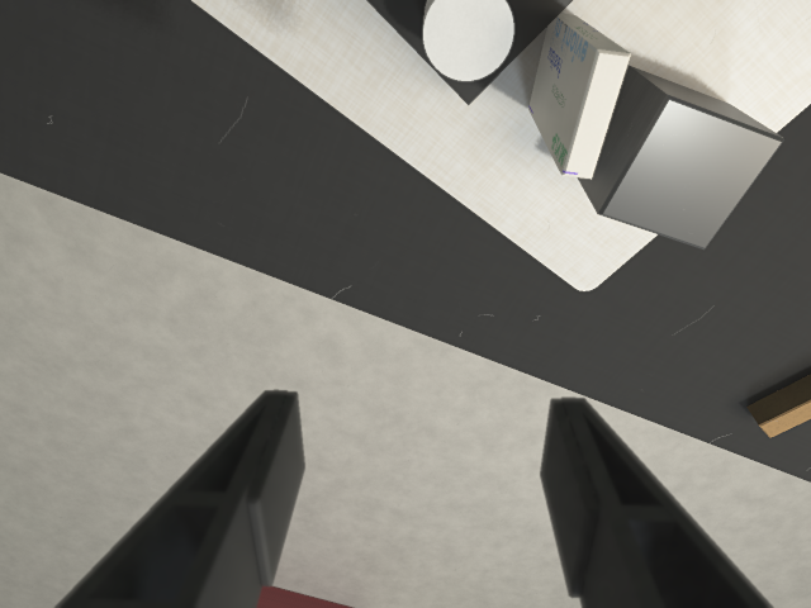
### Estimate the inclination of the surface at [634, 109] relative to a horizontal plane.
90 degrees

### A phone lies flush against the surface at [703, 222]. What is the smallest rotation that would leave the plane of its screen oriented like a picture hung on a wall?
90 degrees

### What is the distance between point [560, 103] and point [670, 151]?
2 inches

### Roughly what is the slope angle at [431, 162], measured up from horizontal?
0 degrees

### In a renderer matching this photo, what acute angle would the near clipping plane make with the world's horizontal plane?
35 degrees

